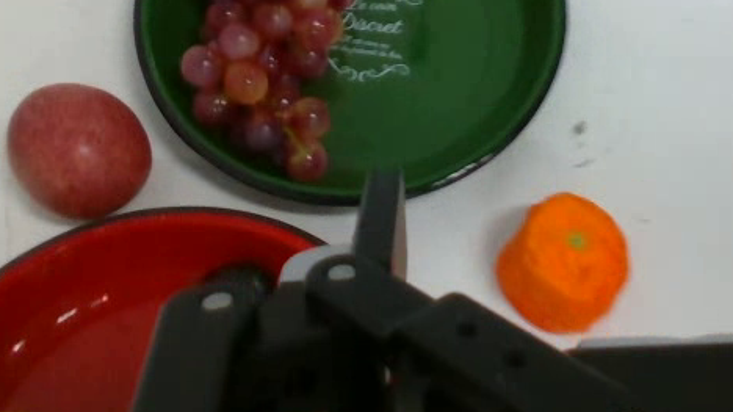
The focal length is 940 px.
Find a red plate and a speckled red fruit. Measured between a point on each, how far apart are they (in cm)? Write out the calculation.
Red plate: pixel (54, 332), depth ≈ 43.1 cm
Speckled red fruit: pixel (77, 144), depth ≈ 41.7 cm
Difference in the image plane ≈ 8.7 cm
Depth difference = 43.1 - 41.7 = 1.4 cm
Total distance = √(difference in the image plane² + depth difference²) = √(8.7² + 1.4²) = 8.8 cm
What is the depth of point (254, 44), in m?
0.454
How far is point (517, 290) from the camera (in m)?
0.439
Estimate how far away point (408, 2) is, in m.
0.519
